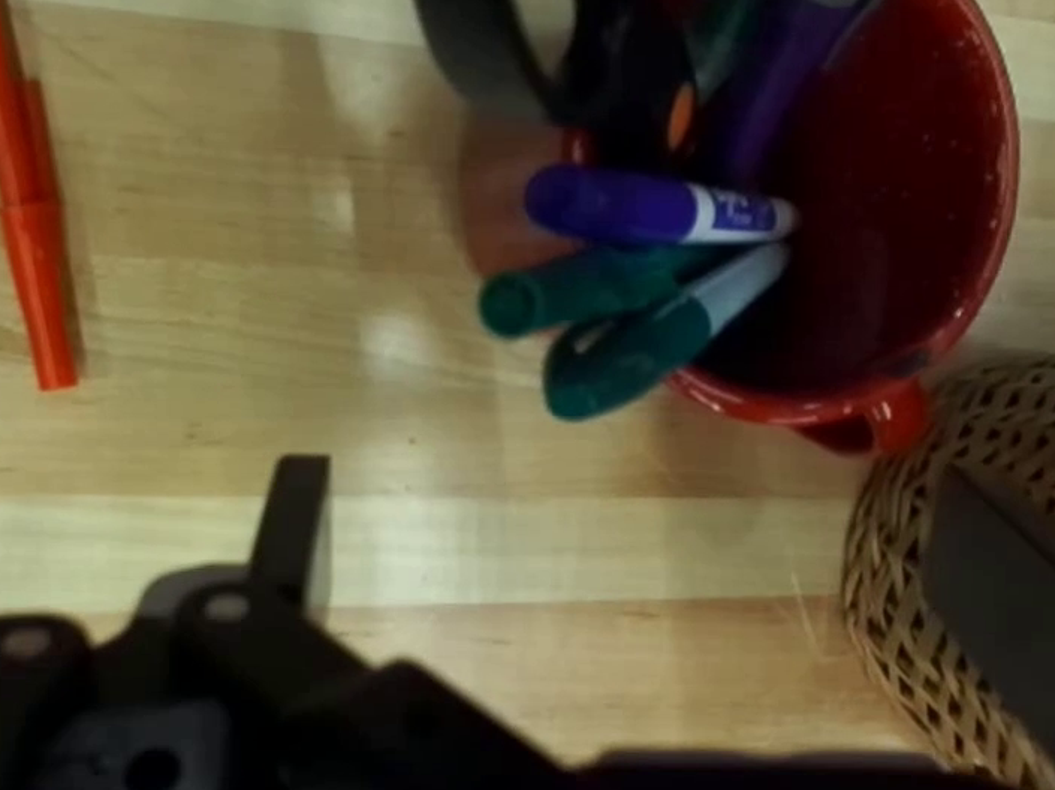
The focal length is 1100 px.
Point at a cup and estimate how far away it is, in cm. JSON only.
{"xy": [894, 153], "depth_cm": 22.5}
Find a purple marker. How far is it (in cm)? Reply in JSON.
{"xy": [602, 205], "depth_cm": 15.0}
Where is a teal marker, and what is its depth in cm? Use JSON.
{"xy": [615, 355], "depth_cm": 14.4}
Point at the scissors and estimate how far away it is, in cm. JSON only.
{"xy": [615, 93], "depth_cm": 14.4}
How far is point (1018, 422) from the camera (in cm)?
25.8
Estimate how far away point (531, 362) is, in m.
0.27
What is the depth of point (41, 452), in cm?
23.8
